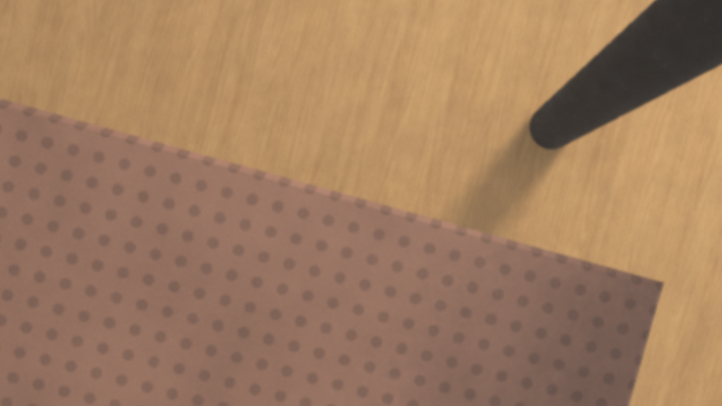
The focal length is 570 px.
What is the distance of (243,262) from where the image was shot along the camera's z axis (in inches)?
7.75

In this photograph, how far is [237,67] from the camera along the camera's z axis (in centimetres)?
115.7

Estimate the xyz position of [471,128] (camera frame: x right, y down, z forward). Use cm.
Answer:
(22.0, -14.6, 110.8)

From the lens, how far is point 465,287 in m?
0.189

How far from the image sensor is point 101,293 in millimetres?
201

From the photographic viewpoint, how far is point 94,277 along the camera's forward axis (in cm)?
20.2

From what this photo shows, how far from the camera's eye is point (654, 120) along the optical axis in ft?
3.520

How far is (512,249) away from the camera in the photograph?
0.188 metres

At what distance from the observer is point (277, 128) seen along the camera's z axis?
3.756ft

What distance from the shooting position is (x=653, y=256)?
1.063 meters
